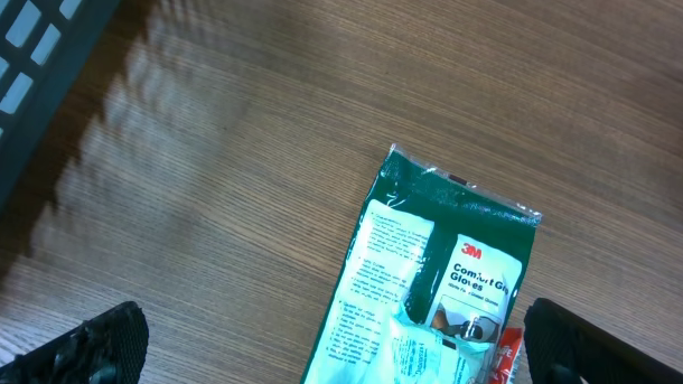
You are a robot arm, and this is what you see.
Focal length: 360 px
Which object has the greater depth, the surface at <192, 140> or the surface at <542, 363>? Answer: The surface at <192, 140>
i need the depth for the surface at <164, 245>
(in cm) Answer: 26.6 cm
How much further away from here is the surface at <661, 271> than the surface at <239, 372> in cm? Answer: 4.5 cm
Estimate the true distance between the surface at <661, 271> and the surface at <542, 363>. (in cm) Answer: 31.2 cm
So how far is the surface at <242, 68> from the surface at <192, 140> in cm? Answer: 7.2 cm
distance camera the surface at <242, 68>
(in cm) Answer: 29.7 cm
